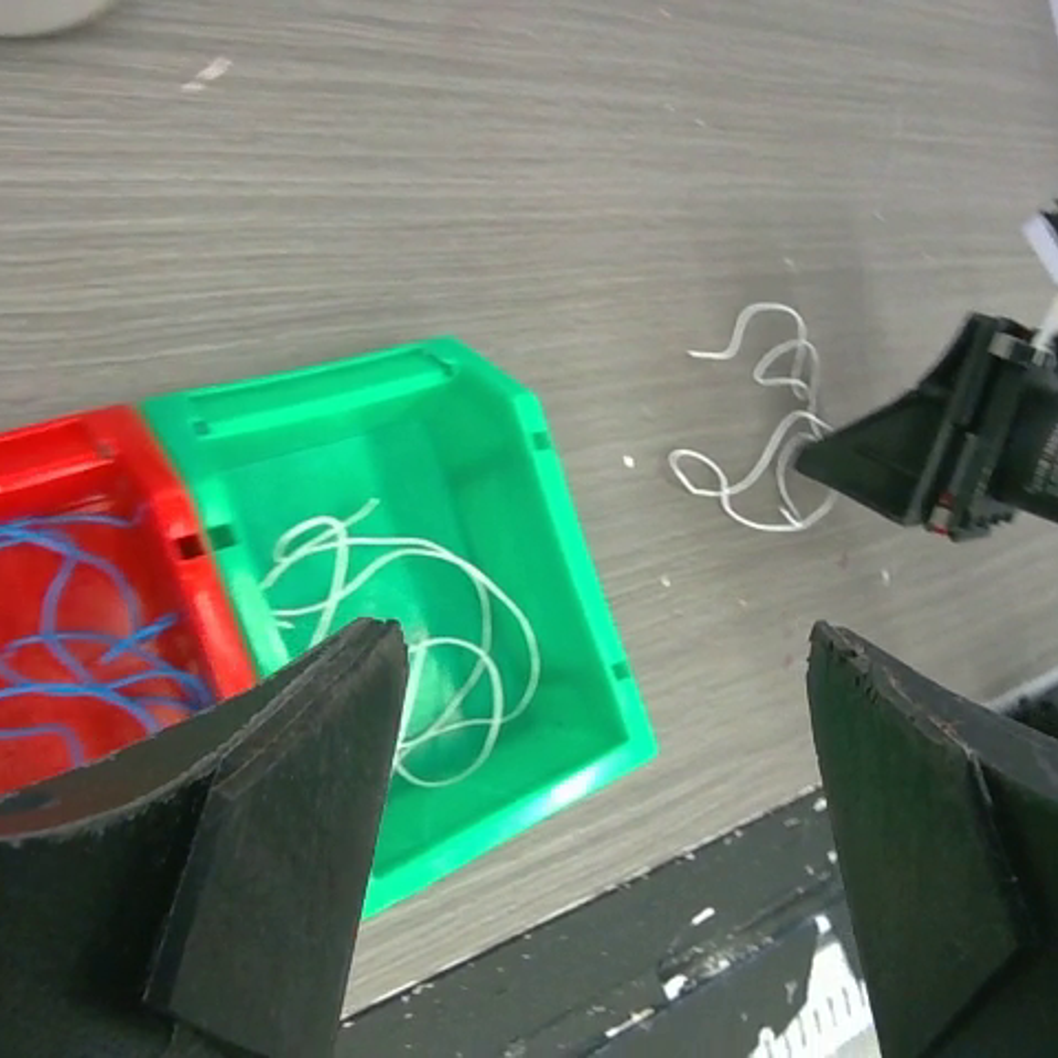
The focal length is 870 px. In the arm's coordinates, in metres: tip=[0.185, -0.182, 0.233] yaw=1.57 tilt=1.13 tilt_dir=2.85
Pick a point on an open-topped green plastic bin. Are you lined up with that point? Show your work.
Open-topped green plastic bin: at (404, 452)
Spot straight below the gripper: (312, 666)
Error right in the image ~ 0.032 m
Error up in the image ~ 0.089 m
Image right, in the arm's axes = (cos(yaw), sin(yaw)) = (cos(1.57), sin(1.57)) = (0.001, 1.000)
Image up, in the arm's axes = (-sin(yaw), cos(yaw)) = (-1.000, 0.001)
Move = error right * image right + error up * image up = 0.032 * (0.001, 1.000) + 0.089 * (-1.000, 0.001) = (-0.089, 0.032) m
Goal = tip + move = (0.185, -0.182) + (-0.089, 0.032) = (0.096, -0.150) m
Distance to move = sqrt((-0.089)**2 + 0.032**2) = 0.095 m
Lined up (within 0.02 m)? 0.095 >= 0.02, so no
